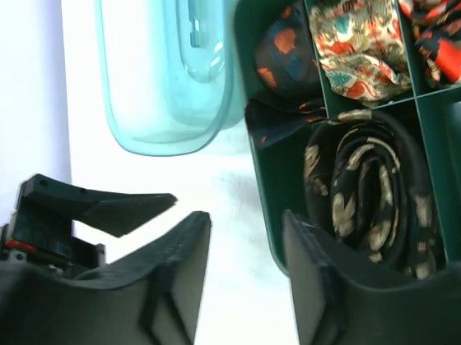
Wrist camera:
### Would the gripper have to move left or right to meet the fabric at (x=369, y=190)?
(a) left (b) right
b

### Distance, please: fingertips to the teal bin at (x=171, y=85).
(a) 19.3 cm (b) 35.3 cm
b

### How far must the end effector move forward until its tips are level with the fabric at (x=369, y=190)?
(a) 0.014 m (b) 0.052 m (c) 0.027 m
c

